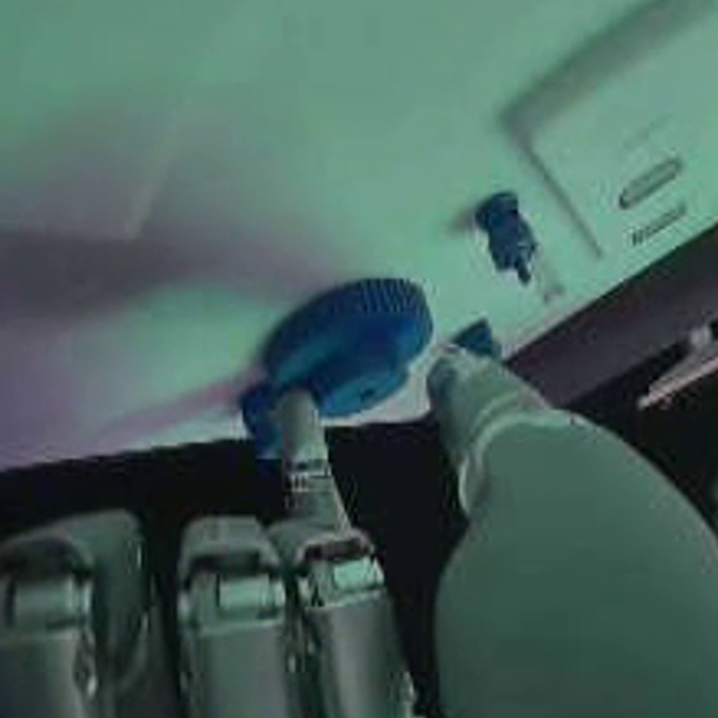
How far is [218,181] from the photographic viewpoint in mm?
84

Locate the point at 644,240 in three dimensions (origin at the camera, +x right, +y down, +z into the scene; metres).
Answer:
(0.121, -0.047, 0.166)

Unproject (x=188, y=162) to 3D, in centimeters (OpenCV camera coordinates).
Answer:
(-3.1, -2.9, 7.7)

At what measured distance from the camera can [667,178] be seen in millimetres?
125

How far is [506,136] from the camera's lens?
4.02 inches

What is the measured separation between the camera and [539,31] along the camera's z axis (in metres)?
0.08

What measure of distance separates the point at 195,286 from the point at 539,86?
0.09 metres

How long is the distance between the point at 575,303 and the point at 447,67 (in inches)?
7.15

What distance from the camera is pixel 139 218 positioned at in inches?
3.25

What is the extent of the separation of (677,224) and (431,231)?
0.410 ft

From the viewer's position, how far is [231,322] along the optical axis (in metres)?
0.13

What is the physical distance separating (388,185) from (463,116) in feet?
0.07

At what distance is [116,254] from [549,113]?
0.317 ft

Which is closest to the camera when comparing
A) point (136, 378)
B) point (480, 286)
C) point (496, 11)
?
point (496, 11)

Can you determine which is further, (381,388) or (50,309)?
(381,388)

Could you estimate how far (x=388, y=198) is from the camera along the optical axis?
110mm

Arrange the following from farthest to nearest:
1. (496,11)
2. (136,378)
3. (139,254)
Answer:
(136,378) → (139,254) → (496,11)

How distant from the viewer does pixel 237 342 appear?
140 mm

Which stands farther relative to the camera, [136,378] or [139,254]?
[136,378]

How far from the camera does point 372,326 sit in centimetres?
13.9

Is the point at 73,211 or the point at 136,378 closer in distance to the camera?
the point at 73,211

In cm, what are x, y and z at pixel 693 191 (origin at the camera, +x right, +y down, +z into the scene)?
(12.7, -6.0, 13.9)

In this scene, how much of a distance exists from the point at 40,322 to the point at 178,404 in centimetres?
7.1
